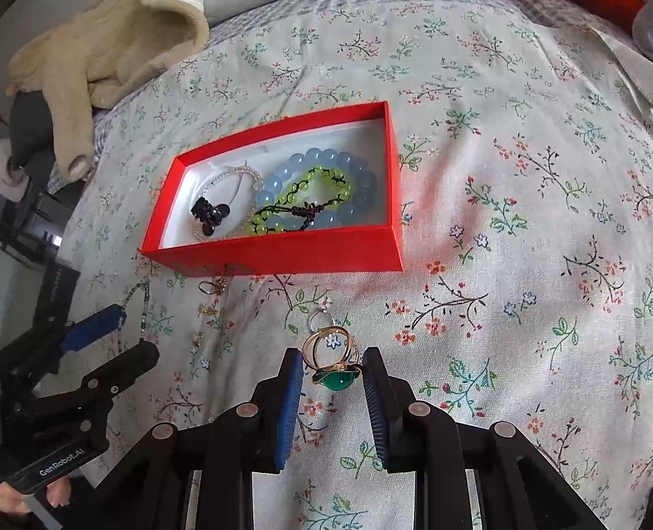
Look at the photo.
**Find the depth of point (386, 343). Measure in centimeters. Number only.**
16.0

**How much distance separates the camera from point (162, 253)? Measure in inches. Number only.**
6.9

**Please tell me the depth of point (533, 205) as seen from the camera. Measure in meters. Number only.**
0.154

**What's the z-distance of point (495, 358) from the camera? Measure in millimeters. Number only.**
133

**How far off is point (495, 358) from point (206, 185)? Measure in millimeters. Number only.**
238

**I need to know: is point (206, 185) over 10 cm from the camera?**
Yep.

